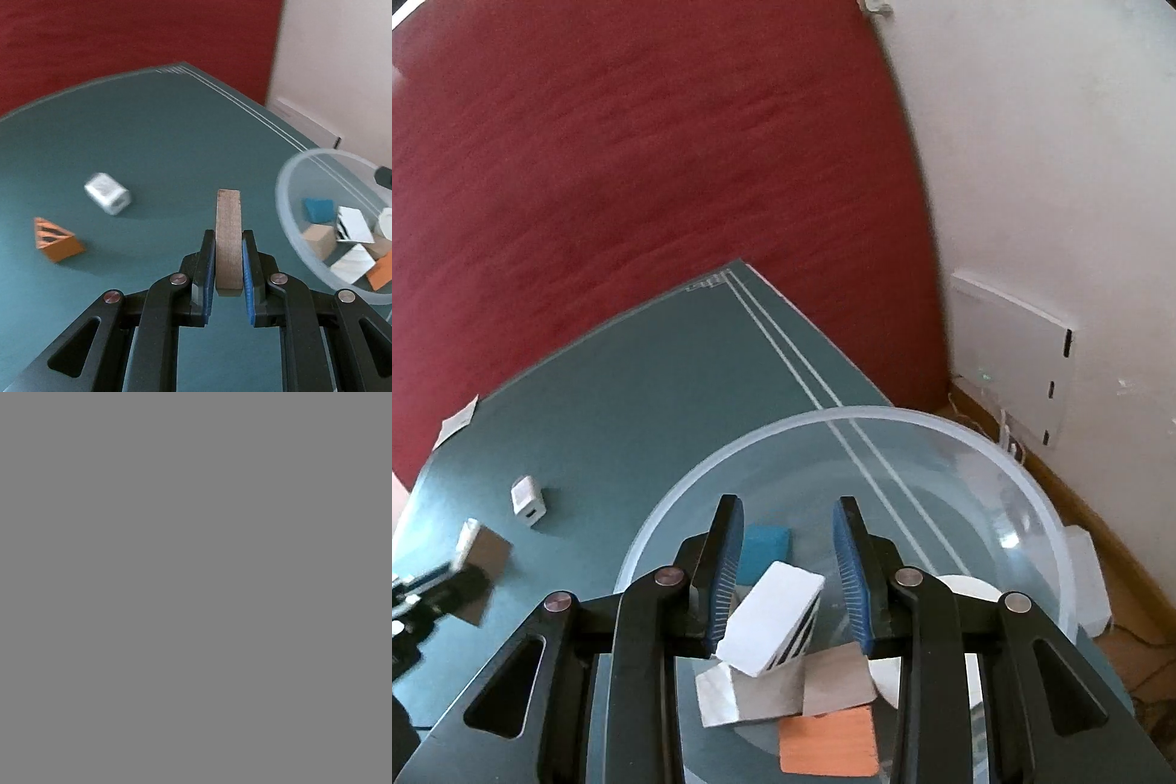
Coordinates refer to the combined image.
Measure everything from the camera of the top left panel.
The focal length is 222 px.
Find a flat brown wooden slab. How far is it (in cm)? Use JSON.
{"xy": [228, 242], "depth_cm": 10.9}
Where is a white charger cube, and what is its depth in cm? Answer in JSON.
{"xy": [108, 195], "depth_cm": 19.2}
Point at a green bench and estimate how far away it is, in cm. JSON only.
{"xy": [166, 142], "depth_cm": 29.8}
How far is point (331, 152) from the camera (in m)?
0.283
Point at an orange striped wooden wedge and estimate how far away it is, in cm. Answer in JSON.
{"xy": [55, 240], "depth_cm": 13.8}
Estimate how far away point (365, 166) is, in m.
0.295
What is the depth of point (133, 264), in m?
0.169
